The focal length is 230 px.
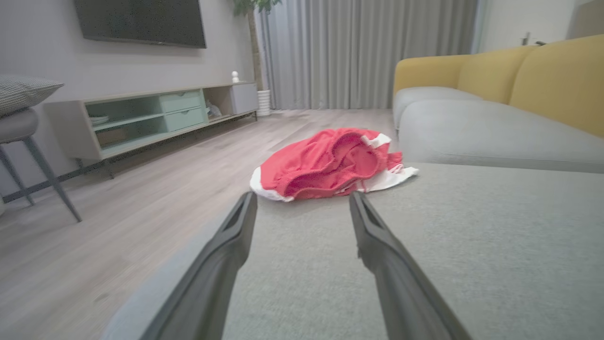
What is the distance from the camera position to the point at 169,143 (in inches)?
89.47

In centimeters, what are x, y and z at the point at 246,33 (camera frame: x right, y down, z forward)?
(-77.8, -205.2, 317.4)

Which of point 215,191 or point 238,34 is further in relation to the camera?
point 238,34

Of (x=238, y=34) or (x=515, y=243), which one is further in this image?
(x=238, y=34)

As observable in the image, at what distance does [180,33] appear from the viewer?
6.904 feet

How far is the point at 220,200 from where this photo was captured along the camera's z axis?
117.8 cm

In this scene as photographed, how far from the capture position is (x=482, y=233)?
0.818 ft

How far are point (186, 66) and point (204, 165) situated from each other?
1.32 metres

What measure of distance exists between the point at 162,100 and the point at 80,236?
1.20m

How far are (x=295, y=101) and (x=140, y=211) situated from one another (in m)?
3.20

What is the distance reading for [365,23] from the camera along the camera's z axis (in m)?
3.14

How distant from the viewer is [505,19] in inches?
79.17

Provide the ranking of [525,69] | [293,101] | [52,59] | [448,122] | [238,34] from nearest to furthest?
[448,122], [525,69], [52,59], [238,34], [293,101]

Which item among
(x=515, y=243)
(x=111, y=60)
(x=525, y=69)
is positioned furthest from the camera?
(x=111, y=60)

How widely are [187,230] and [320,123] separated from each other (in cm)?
212.1

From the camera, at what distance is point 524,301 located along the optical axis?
17.8 cm

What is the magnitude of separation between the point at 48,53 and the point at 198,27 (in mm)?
1348

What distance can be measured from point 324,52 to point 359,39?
52.4 centimetres

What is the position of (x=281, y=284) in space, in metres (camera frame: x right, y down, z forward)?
(-0.020, 0.100, 0.222)

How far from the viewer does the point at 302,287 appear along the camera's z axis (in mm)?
216

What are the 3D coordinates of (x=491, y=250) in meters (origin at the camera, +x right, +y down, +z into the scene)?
(0.190, 0.071, 0.225)

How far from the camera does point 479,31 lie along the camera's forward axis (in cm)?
262.0

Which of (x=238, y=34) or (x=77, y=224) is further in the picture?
(x=238, y=34)
